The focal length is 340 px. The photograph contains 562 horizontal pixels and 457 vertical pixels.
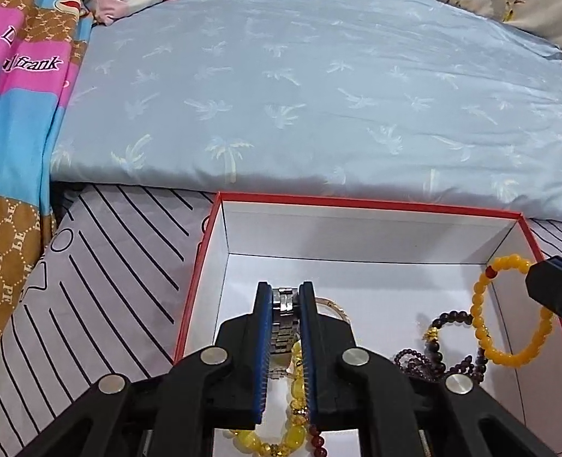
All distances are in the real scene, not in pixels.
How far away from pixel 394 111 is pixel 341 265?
0.661 feet

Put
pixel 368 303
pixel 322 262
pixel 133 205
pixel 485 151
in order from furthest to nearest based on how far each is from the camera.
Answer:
pixel 485 151 → pixel 133 205 → pixel 322 262 → pixel 368 303

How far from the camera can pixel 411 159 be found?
0.955ft

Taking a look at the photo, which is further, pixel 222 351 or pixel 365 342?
pixel 365 342

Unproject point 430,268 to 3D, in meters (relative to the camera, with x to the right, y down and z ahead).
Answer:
(0.121, 0.034, 0.253)

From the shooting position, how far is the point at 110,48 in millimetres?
439

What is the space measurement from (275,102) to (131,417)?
32.7cm

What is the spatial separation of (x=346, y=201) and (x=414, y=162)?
0.12 metres

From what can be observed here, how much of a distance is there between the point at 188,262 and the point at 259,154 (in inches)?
4.29

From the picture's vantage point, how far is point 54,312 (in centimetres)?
20.6

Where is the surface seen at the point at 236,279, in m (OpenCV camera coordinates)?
(-0.032, 0.038, 0.243)

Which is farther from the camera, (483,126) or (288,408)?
(483,126)

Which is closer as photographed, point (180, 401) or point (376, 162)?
point (180, 401)

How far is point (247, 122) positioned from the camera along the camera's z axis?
1.017 ft

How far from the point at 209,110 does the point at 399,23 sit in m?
0.56

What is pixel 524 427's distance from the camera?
47mm

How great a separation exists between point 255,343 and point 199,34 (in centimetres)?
53.5

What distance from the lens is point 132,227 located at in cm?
26.5

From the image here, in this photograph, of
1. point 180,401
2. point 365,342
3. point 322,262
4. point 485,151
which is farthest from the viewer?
point 485,151

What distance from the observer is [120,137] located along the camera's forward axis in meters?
0.29

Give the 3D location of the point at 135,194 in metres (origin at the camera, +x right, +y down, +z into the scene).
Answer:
(-0.134, -0.030, 0.289)

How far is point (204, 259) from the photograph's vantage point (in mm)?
184

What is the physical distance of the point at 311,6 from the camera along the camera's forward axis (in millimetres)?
631
